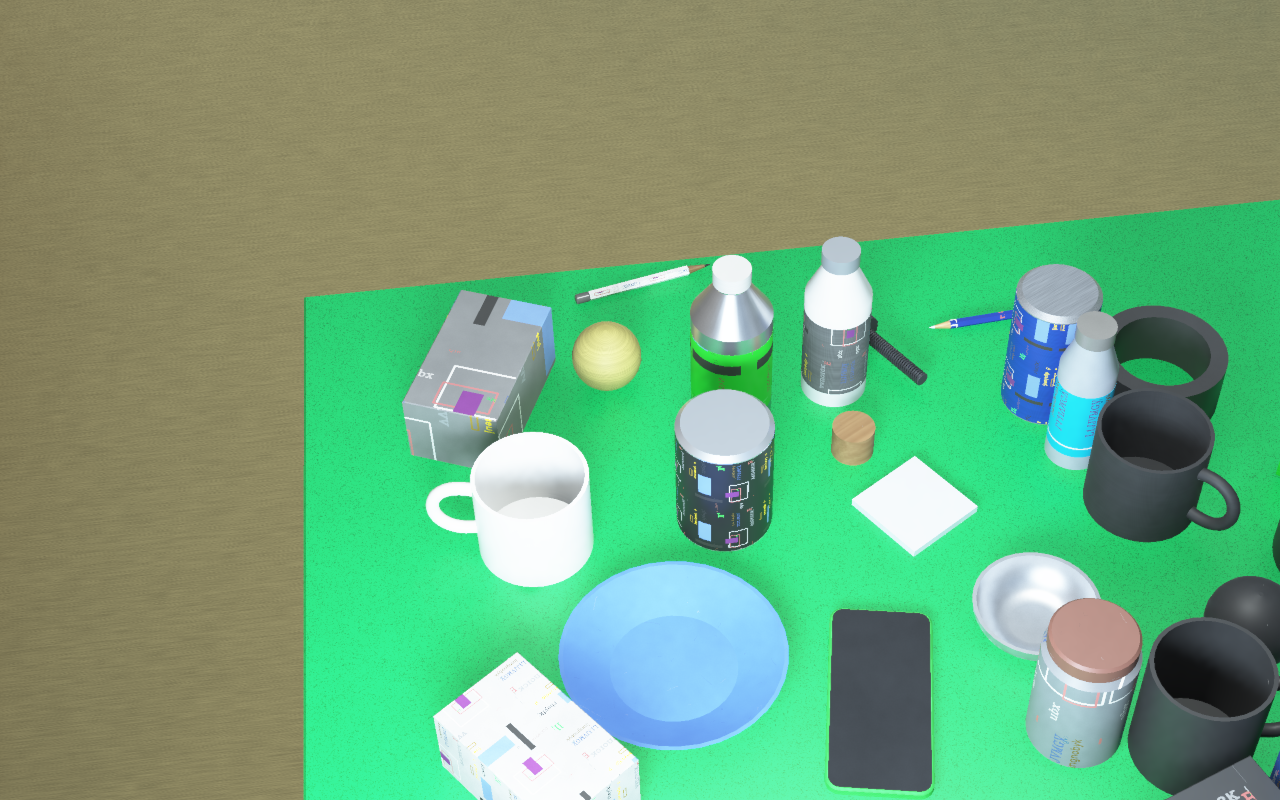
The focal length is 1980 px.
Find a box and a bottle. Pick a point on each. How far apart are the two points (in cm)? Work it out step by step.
Box: pixel (479, 377), depth ≈ 155.3 cm
Bottle: pixel (732, 333), depth ≈ 151.0 cm
Gap across the image ≈ 20.0 cm
Depth gap = 155.3 - 151.0 = 4.3 cm
Total distance = √(gap across the image² + depth gap²) = √(20.0² + 4.3²) = 20.5 cm
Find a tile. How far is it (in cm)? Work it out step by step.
Location: (914, 506)
Opposite edges: (882, 478), (947, 532)
Size in pixels = √((947 - 882)² + (532 - 478)²) = 85 px
Actual size ≈ 6.9 cm
Depth = focal length × actual size / size in pixels = 1980 × 6.9 / 85 = 160.7 cm
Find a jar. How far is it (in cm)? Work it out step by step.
Location: (1084, 682)
Opposite edges: (1035, 670), (1132, 695)
Size in pixels = √((1132 - 1035)² + (695 - 670)²) = 100 px
Actual size ≈ 6.5 cm
Depth = focal length × actual size / size in pixels = 1980 × 6.5 / 100 = 128.7 cm
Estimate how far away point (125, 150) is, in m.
2.819
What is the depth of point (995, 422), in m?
1.591
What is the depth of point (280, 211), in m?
2.720
